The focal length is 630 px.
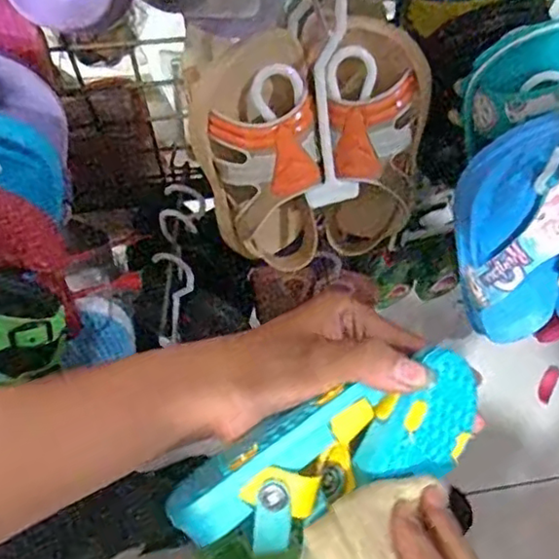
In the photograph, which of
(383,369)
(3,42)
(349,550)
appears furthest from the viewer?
(3,42)

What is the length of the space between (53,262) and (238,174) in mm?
144

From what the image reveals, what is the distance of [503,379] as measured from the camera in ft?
3.082

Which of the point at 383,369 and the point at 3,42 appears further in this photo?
the point at 3,42

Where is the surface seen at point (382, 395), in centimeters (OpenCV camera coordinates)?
(5.2, 5.9, 31.7)

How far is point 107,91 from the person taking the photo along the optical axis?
586mm

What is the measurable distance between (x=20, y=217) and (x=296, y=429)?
230 millimetres

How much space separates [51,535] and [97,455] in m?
0.121

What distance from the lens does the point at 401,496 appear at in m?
0.299

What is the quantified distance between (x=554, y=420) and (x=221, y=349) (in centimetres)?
74.1

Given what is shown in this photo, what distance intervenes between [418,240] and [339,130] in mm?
321

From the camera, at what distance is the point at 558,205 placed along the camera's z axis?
40.2 cm

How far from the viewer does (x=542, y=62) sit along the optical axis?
0.408m

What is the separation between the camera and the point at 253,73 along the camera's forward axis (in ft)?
1.339

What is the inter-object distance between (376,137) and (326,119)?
0.037 meters

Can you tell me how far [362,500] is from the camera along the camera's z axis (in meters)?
0.286

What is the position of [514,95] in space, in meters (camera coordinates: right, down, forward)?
(0.160, -0.125, 0.424)

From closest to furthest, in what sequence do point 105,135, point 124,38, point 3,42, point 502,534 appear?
point 3,42
point 124,38
point 105,135
point 502,534

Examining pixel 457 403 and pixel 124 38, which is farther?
pixel 124 38

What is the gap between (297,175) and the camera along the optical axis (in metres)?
0.443

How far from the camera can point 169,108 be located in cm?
62.2

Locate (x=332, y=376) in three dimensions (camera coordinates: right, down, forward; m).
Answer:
(0.027, 0.049, 0.317)

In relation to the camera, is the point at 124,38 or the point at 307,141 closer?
the point at 307,141
